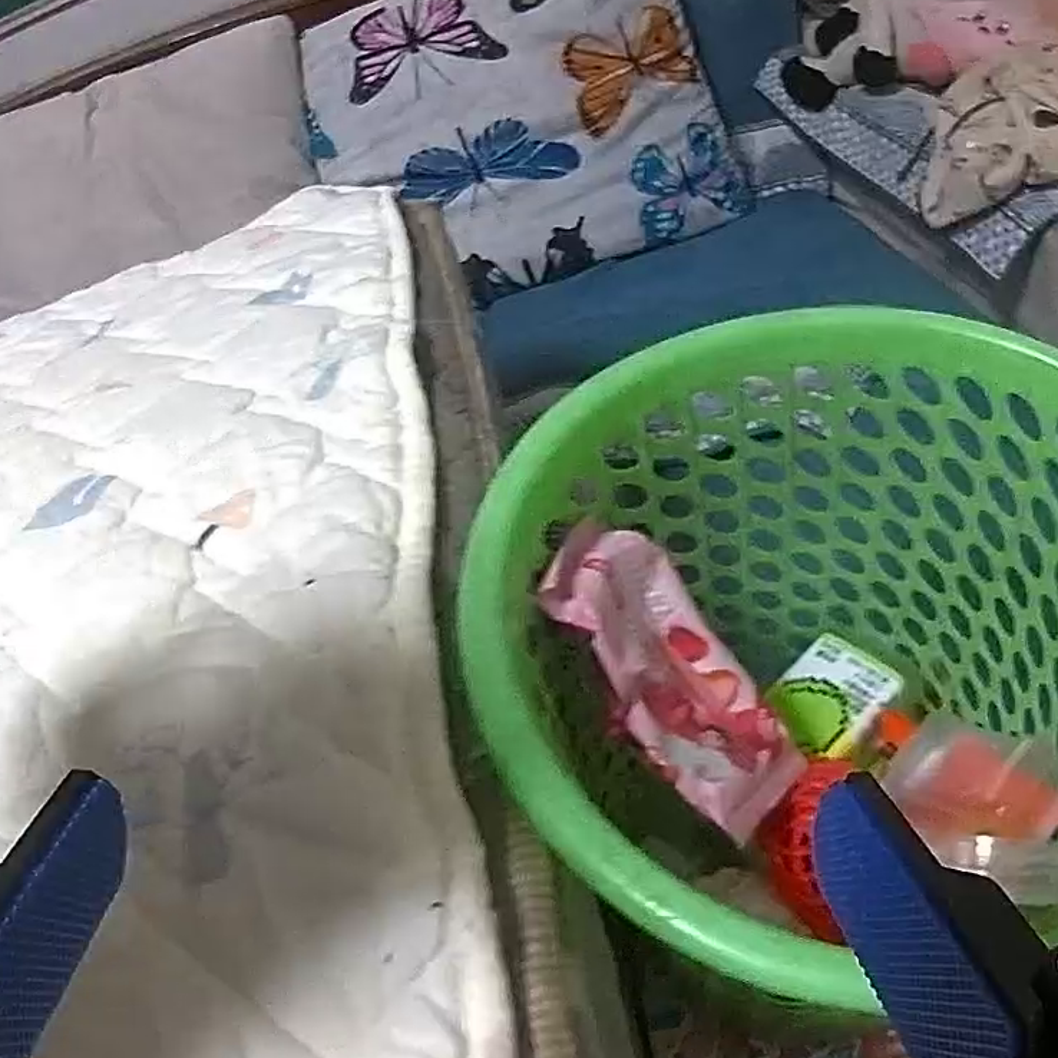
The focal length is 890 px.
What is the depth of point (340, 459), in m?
0.35
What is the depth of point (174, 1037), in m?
0.18
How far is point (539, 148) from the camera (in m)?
1.10
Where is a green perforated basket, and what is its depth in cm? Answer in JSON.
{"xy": [944, 492], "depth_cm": 34.9}
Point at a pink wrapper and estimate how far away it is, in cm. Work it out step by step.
Location: (688, 706)
Endpoints: (571, 535), (760, 819)
Apparent size = √((760 - 571)² + (819 - 535)²) = 341 px
Actual size ≈ 11.9 cm
Depth = focal length · actual size / apparent size = 890 · 11.9 / 341 = 31.1 cm
